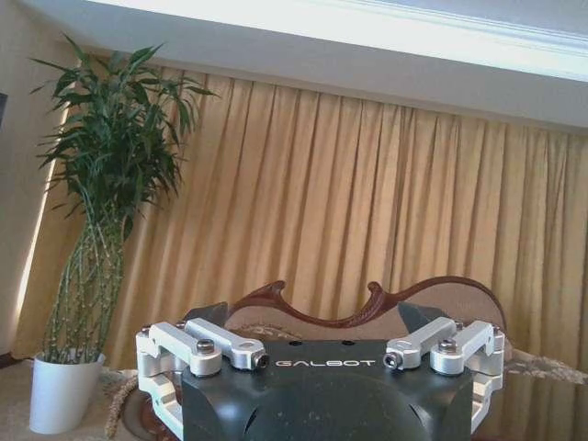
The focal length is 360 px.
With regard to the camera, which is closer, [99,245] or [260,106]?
[99,245]

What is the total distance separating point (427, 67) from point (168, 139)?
5.843 ft

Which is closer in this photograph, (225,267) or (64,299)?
(64,299)

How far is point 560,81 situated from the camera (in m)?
2.004

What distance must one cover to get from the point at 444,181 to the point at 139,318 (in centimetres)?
243.3

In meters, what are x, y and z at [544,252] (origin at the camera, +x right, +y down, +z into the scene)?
(1.839, 0.203, 2.644)

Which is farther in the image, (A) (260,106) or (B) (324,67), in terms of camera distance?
(A) (260,106)

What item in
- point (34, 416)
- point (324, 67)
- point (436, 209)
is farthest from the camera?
point (436, 209)

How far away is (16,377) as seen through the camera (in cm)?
229.5

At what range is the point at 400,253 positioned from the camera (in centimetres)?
264.3

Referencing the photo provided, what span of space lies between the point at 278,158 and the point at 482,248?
1.654 meters

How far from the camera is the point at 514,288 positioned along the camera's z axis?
8.653 ft

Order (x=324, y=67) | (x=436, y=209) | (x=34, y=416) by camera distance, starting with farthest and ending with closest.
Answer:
(x=436, y=209) > (x=324, y=67) > (x=34, y=416)

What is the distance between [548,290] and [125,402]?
286.2 centimetres

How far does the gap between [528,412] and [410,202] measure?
1.706 m

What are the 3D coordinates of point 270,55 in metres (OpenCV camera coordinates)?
(-0.152, -1.061, 2.260)

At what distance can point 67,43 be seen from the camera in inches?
96.96

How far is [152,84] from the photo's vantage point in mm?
2074

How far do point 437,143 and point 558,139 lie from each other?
3.125ft

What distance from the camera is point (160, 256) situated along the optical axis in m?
2.578

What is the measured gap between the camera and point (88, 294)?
6.447 feet

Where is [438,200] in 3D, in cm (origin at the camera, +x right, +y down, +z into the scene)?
(108.2, -18.1, 271.4)

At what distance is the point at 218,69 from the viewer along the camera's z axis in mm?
2626
